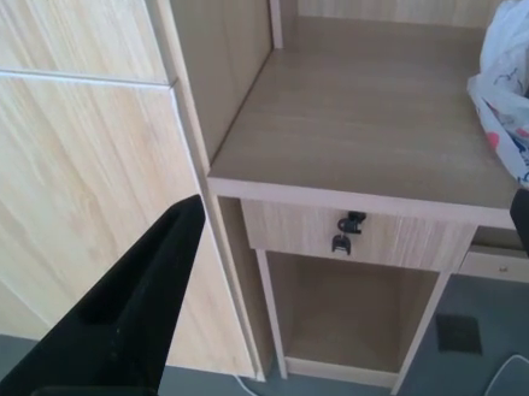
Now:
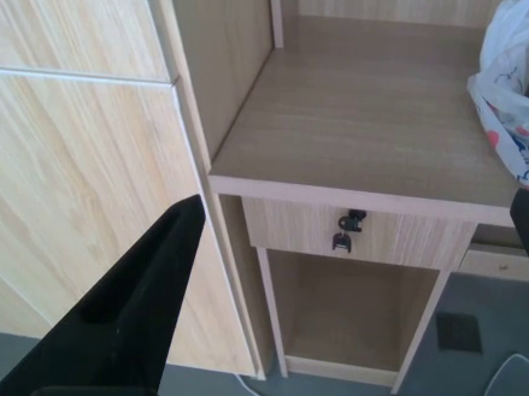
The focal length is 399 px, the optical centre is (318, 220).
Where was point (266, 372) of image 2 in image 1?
[266, 374]
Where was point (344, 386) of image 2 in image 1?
[343, 388]
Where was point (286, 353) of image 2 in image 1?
[285, 354]
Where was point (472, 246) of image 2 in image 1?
[473, 248]
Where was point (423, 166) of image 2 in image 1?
[423, 168]
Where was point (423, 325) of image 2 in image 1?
[423, 327]
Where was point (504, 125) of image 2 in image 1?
[504, 127]
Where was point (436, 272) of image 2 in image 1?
[436, 274]
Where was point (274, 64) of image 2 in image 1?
[273, 65]
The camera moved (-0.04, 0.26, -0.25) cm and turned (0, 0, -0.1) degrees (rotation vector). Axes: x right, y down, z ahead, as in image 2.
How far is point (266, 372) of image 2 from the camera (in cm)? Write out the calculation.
Match in image 1: (266, 374)
Lens distortion: small
Without the rotation = (266, 374) rotated by (0, 0, 0.1) degrees = (266, 374)
Disparity in y = 374 - 372 = 2 px, too small to triangulate
Estimated depth ≈ 95.0 cm
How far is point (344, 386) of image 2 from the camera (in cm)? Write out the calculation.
Match in image 1: (343, 388)
Lens distortion: small
Without the rotation = (343, 388) rotated by (0, 0, 0.1) degrees = (343, 388)
Disparity in y = 388 - 386 = 2 px, too small to triangulate
Estimated depth ≈ 97.7 cm
